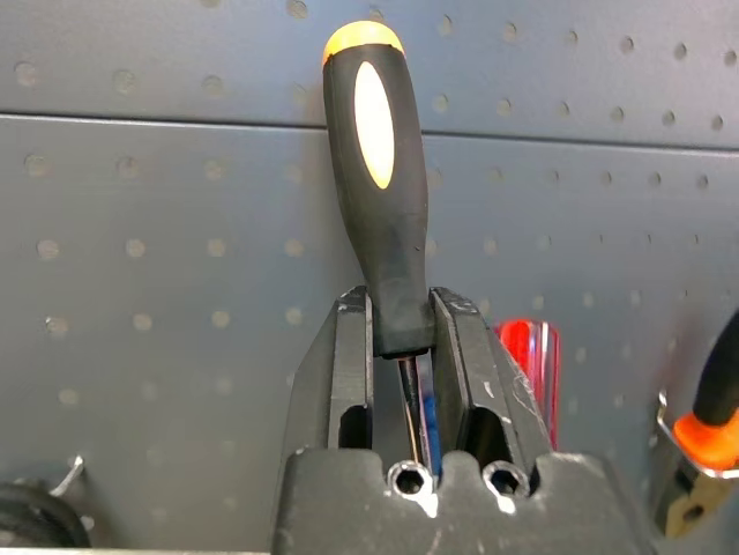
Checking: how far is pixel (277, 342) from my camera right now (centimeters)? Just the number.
15.9

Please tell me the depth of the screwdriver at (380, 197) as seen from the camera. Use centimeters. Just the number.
10.8

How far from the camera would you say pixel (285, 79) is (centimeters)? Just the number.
14.1

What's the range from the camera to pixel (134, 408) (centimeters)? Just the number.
15.2

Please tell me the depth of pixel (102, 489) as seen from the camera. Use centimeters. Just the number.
15.5

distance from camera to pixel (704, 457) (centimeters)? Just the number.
18.3

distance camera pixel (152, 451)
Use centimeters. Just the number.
15.6

